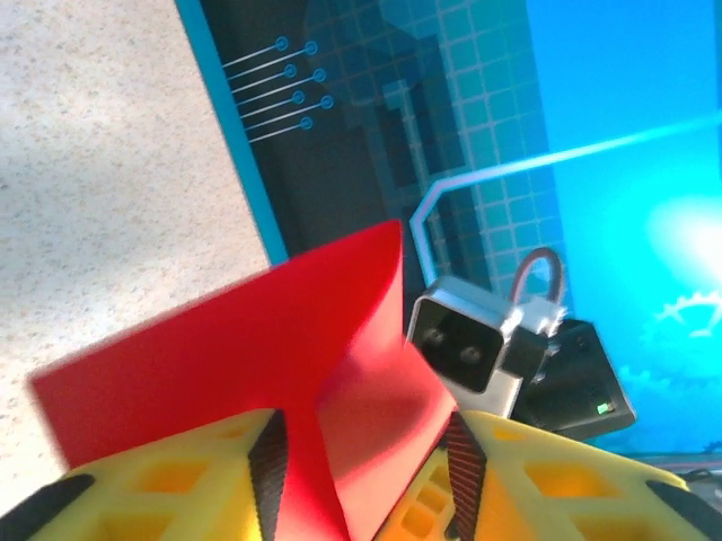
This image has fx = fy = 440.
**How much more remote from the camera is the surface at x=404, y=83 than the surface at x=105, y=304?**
About 24.0 centimetres further away.

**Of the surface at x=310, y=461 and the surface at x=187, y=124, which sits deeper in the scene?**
The farther one is the surface at x=187, y=124.

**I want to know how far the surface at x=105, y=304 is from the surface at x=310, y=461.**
It comes to 32.7 centimetres.

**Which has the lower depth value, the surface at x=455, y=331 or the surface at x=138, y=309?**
The surface at x=455, y=331, it seems.

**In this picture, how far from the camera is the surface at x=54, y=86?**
Close to 35.4 centimetres.

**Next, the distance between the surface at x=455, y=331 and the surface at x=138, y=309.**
approx 31.0 centimetres

